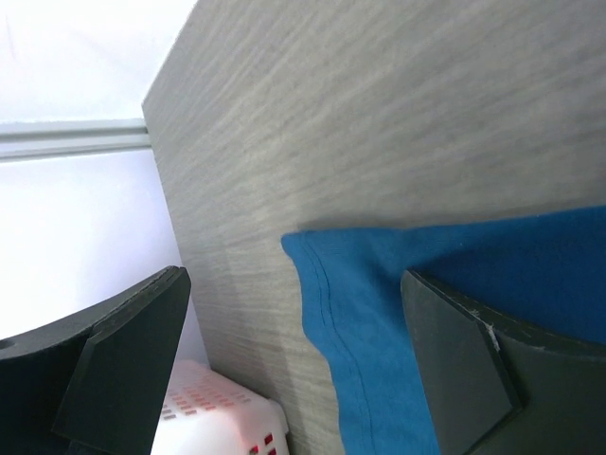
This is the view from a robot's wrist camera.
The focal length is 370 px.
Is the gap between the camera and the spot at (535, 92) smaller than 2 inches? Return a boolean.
False

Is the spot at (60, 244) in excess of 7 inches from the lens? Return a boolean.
True

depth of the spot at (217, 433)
9.2 inches

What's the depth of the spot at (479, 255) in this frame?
4.9 inches

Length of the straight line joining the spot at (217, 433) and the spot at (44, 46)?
11.4 inches

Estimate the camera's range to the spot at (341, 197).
7.0 inches

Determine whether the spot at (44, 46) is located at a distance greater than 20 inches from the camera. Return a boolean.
False

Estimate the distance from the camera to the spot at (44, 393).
2.6 inches

